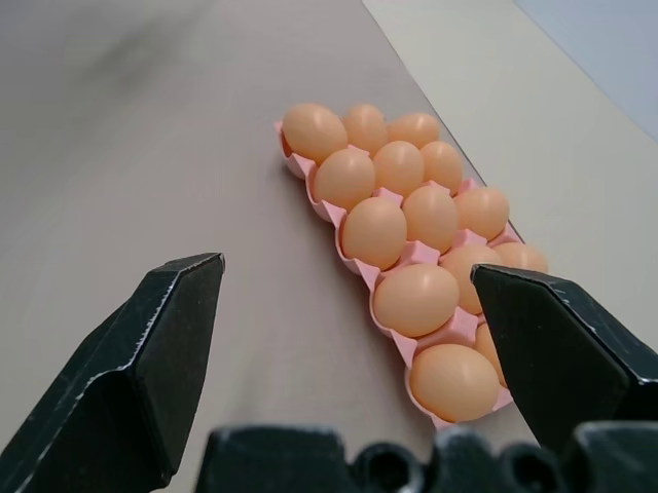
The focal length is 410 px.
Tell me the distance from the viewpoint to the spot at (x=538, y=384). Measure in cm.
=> Approx. 7.6 cm
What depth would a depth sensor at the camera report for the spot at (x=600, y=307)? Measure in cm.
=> Approx. 6.9 cm
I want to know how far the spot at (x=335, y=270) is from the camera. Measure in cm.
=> Approx. 26.6 cm
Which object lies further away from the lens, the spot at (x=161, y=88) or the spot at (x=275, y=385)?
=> The spot at (x=161, y=88)
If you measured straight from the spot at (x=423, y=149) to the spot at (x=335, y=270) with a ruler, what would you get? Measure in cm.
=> Approx. 12.0 cm
